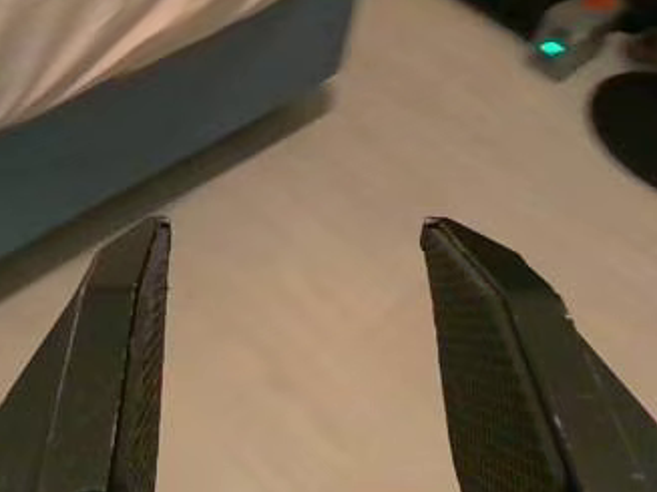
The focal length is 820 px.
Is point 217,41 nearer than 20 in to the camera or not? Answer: No.
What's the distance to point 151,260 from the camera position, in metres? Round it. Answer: ~0.09 m.
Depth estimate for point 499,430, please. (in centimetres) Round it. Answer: ~9 cm.
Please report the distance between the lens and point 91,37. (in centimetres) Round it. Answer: ~75 cm.
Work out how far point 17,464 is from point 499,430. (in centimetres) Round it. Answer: ~5 cm.
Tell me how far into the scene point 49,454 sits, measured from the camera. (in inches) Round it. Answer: ~3 in.
